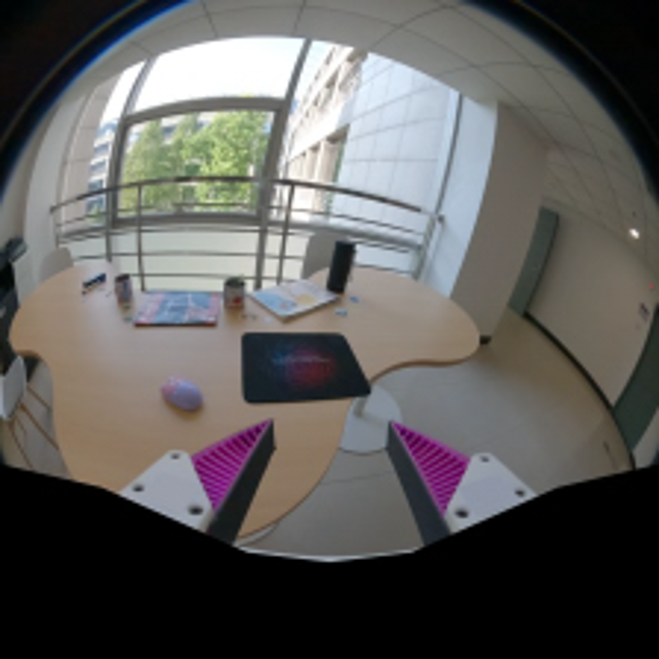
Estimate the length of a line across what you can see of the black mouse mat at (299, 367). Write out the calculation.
Real size: about 29.5 cm
Opposite edges: (242, 367), (360, 367)
Apparent size = 360 - 242 = 118 px
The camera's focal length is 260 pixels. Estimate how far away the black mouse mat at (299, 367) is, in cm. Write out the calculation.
Distance from the camera = focal length * real size / apparent size = 260 * 29.5 / 118 = 65.0 cm
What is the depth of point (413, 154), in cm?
237.6
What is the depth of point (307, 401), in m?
0.537
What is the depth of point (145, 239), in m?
1.689
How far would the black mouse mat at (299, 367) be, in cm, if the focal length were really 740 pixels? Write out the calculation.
Distance from the camera = focal length * real size / apparent size = 740 * 29.5 / 118 = 185.0 cm
